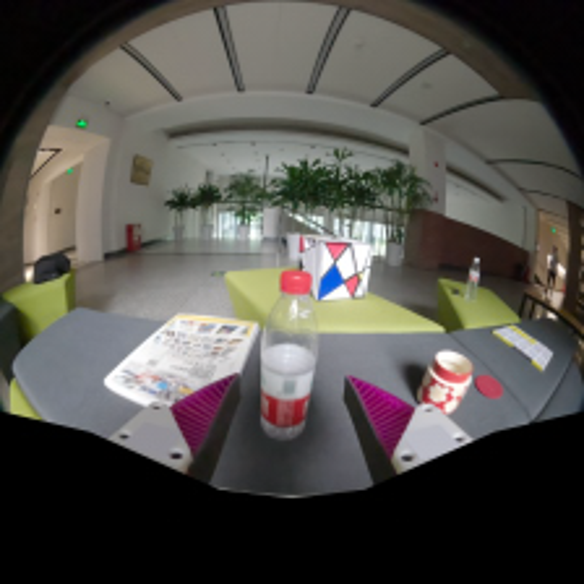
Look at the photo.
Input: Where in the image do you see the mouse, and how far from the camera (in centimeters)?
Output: This photo doesn't show any mouse.
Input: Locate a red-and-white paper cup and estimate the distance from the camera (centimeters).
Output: (449, 381), 27.5 cm
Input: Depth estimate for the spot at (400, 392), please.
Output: About 36.2 cm from the camera.
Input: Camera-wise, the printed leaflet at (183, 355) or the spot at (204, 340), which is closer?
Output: the printed leaflet at (183, 355)
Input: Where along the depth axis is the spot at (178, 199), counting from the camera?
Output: The spot at (178, 199) sits about 531.0 cm away.
